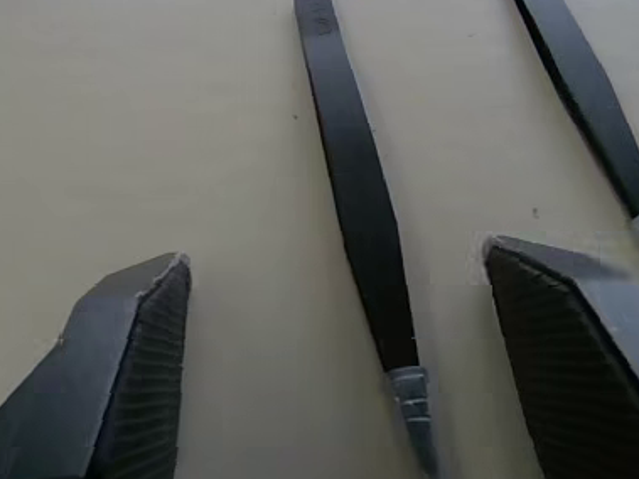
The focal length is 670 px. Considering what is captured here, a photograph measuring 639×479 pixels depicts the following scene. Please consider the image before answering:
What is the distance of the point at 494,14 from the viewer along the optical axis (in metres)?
0.147

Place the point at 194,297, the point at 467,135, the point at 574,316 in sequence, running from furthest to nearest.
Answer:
the point at 467,135, the point at 194,297, the point at 574,316

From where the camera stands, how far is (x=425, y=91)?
0.131 meters

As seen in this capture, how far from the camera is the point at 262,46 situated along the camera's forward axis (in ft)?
0.455

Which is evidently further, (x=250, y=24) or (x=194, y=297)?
(x=250, y=24)

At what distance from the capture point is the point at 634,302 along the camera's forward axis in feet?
0.232

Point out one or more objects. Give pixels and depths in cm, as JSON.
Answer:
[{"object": "tweezers", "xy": [359, 179], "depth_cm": 11.5}]

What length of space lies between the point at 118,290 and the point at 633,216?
86 millimetres

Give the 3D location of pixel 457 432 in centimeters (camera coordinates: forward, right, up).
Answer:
(9.2, 1.8, -2.6)

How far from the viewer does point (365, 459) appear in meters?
0.089

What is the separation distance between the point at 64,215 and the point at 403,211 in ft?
0.189

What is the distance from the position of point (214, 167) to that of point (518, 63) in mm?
67

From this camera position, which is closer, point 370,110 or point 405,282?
point 405,282

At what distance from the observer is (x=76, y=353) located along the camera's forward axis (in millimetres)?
66

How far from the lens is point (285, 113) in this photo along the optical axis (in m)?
0.127

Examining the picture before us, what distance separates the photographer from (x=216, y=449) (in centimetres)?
9.0

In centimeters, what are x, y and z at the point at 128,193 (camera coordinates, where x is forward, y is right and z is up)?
(11.4, -3.3, 0.8)

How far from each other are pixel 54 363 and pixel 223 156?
0.062 m
